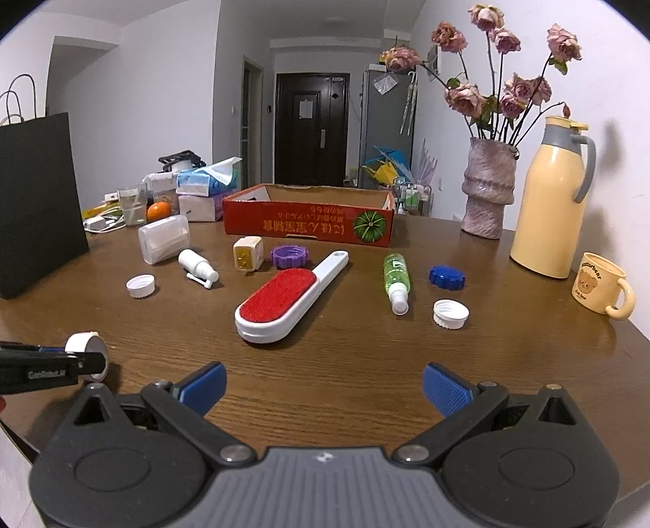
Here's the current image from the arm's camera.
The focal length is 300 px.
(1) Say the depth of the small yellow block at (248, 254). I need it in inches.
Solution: approx. 16.1 inches
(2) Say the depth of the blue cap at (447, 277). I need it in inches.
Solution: approx. 15.5 inches
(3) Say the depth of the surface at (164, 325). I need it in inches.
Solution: approx. 11.7 inches
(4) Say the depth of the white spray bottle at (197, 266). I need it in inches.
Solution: approx. 15.1 inches
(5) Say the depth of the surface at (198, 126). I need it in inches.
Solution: approx. 95.5 inches
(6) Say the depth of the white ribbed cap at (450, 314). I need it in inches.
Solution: approx. 12.3 inches
